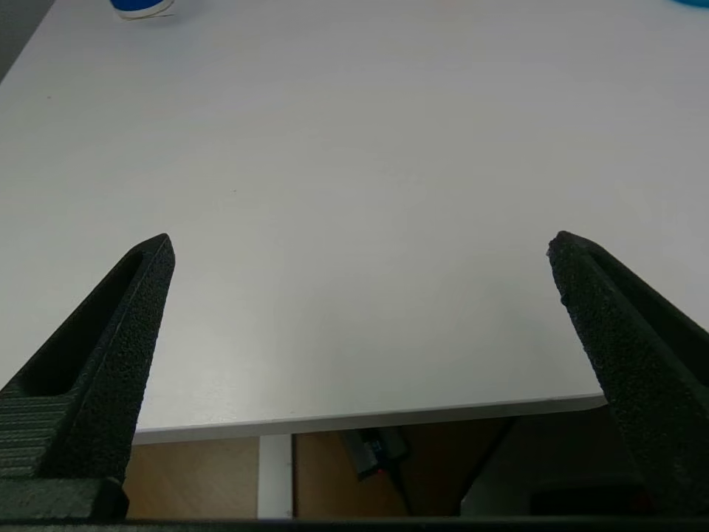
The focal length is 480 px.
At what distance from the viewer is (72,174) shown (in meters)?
0.32

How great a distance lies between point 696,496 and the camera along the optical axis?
2.92 inches

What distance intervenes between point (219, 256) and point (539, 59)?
0.919 ft

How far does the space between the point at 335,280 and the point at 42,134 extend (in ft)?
0.90

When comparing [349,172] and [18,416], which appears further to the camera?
[349,172]

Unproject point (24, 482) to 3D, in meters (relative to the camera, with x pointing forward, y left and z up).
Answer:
(0.059, 0.043, -0.028)

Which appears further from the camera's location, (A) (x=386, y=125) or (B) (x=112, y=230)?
(A) (x=386, y=125)

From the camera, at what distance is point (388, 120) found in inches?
13.17

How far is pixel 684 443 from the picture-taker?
0.251 ft

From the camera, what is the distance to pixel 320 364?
0.762 ft

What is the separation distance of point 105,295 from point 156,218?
217 mm

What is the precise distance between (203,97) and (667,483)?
37.3cm

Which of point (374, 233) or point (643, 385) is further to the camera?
point (374, 233)

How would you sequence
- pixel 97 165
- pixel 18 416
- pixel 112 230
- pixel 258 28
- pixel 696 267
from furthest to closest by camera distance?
pixel 258 28 → pixel 97 165 → pixel 112 230 → pixel 696 267 → pixel 18 416

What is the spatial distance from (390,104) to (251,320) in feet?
0.63

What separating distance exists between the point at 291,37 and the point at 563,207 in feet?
0.90

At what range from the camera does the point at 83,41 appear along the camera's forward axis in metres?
0.43

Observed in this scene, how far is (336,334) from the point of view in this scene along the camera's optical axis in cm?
24.1

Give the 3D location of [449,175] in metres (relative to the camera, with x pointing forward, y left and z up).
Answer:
(0.300, -0.058, 0.056)

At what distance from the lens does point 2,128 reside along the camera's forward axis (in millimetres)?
361

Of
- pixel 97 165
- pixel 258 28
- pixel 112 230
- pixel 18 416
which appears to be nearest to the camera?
pixel 18 416

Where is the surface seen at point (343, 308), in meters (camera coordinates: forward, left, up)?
(0.250, 0.006, -0.022)

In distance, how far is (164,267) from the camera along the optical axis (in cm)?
11.2
